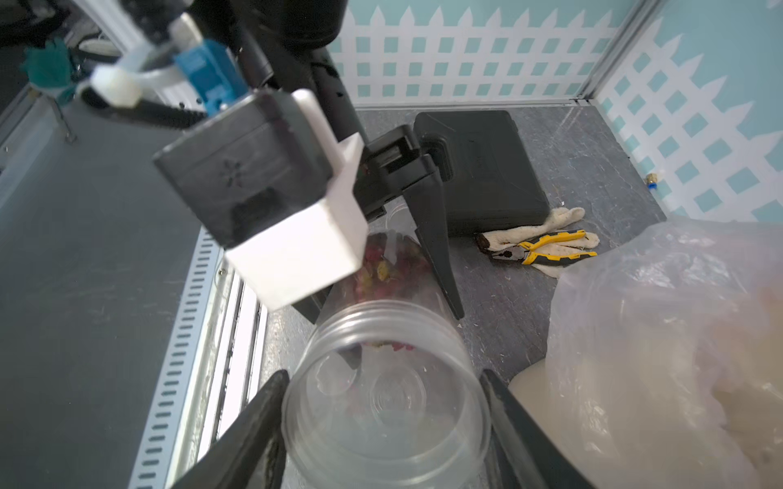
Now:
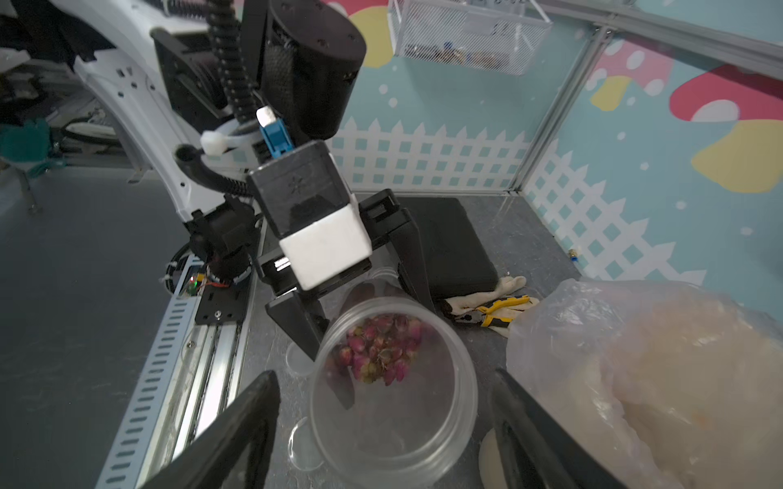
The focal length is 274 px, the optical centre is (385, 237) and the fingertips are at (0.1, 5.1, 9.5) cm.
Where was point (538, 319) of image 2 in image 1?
[604, 274]
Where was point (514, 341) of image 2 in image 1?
[562, 292]
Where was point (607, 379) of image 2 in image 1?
[706, 375]
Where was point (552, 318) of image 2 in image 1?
[626, 276]
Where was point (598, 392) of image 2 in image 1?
[688, 389]
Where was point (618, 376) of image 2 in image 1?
[724, 371]
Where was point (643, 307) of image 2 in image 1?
[775, 266]
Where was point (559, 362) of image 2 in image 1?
[630, 335]
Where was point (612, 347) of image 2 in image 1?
[720, 326]
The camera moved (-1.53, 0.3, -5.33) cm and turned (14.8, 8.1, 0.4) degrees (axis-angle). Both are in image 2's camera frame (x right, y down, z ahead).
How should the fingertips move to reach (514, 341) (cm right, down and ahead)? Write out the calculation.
Same point in image 1: (562, 292)
Lens distortion: small, but non-square pixels can throw off triangulation
Estimated depth: about 28.4 cm
Right of the camera: about 13.4 cm
Down from the camera: about 10.1 cm
From the fingertips = (right, down, depth) - fingertips = (13.4, 10.1, 28.4) - (0.1, 5.1, 9.5) = (13.3, 5.0, 18.9) cm
Is that point where the fingertips would close? no
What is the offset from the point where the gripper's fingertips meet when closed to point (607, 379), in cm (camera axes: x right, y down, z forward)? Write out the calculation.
Same point in image 1: (706, 375)
Lens distortion: small
Without the rotation = (706, 375) rotated by (-14.8, -8.1, -0.4) degrees = (670, 445)
Parallax in y = 445 - 379 = 66 px
Pixels from centre = 445 - 237 = 208 px
Depth = (focal length * move down - pixels from centre * move ahead) / parallax = (274 * 0.3 - 208 * (-5.33)) / 66 = (82.2 - (-1108.64)) / 66 = 1190.84 / 66 = 18.0 cm
Right of the camera: about 14.6 cm
Down from the camera: about 8.8 cm
From the fingertips = (right, down, depth) - fingertips = (14.6, 8.8, 18.0) - (0.1, 5.1, 9.5) = (14.5, 3.7, 8.5) cm
Is that point where the fingertips would close? no
